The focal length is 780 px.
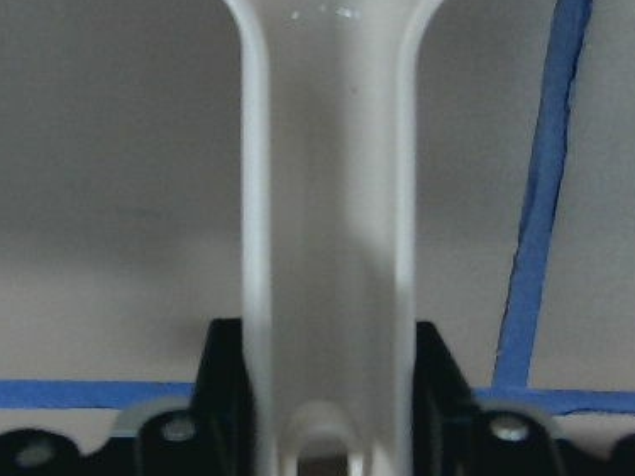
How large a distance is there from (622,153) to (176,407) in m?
0.162

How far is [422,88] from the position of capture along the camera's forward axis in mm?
214

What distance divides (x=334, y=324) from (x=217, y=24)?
0.312ft

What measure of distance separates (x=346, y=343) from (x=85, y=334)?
104 mm

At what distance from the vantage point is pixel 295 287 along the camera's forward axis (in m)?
0.147

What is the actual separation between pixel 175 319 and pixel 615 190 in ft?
0.431

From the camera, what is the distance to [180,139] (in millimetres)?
210

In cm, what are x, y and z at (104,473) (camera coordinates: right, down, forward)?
(-2.8, 3.1, 10.3)

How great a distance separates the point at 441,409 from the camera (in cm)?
12.6

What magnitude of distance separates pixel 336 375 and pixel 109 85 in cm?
10.4

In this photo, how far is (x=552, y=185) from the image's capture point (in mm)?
227

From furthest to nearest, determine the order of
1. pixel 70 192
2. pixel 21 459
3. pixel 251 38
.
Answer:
1. pixel 70 192
2. pixel 251 38
3. pixel 21 459

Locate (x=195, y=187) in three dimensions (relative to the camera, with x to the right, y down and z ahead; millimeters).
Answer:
(-34, -14, 215)

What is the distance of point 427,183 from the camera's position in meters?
0.222

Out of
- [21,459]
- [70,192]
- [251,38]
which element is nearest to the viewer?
[21,459]

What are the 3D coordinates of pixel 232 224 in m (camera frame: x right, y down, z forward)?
(-0.024, -0.004, 0.219)

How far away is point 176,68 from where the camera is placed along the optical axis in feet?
0.671

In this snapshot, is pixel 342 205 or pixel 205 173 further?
pixel 205 173

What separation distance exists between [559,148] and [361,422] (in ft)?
0.372

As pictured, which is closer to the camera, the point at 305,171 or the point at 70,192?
the point at 305,171

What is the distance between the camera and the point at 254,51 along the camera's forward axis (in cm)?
13.4

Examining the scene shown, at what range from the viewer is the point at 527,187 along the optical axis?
22.6 centimetres

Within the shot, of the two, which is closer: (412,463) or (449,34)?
(412,463)
